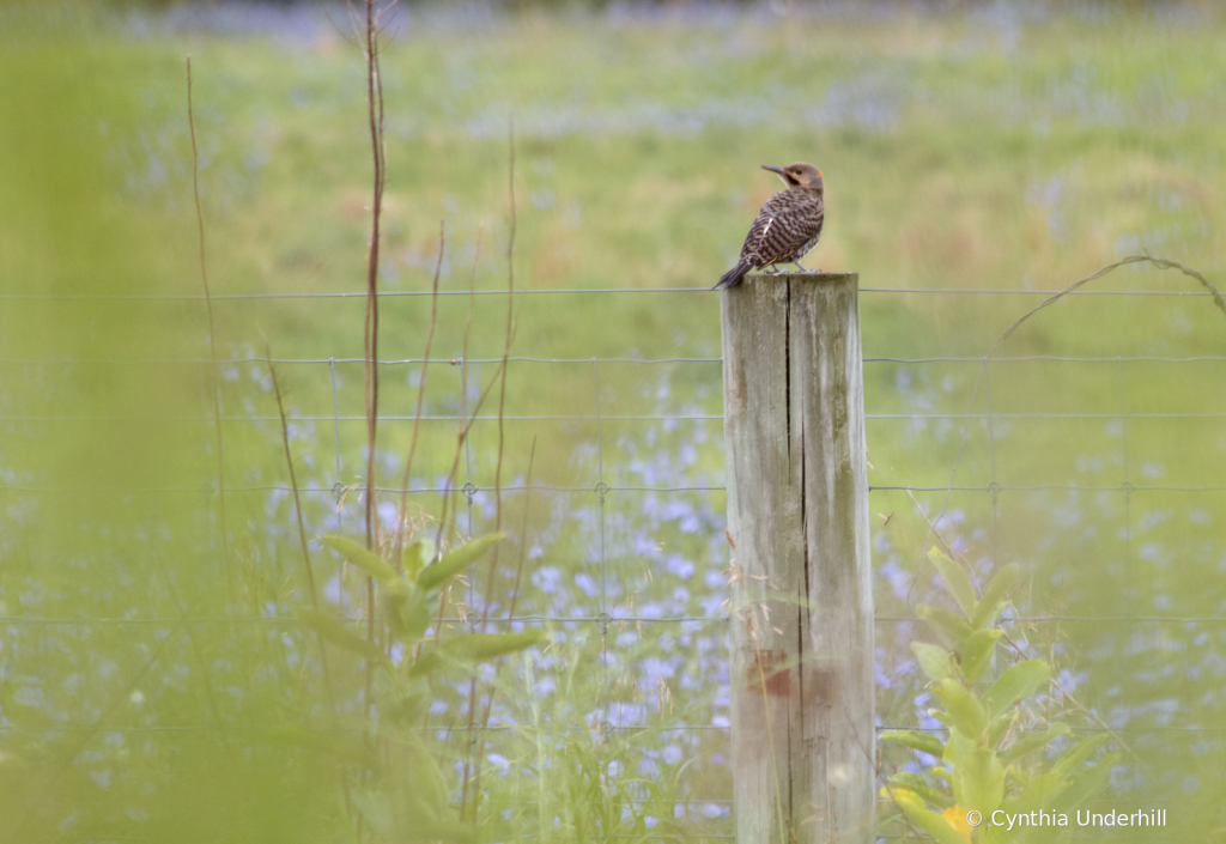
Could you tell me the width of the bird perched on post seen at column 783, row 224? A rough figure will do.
0.1 m

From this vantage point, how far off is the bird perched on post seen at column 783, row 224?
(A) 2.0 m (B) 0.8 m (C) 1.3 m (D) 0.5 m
A

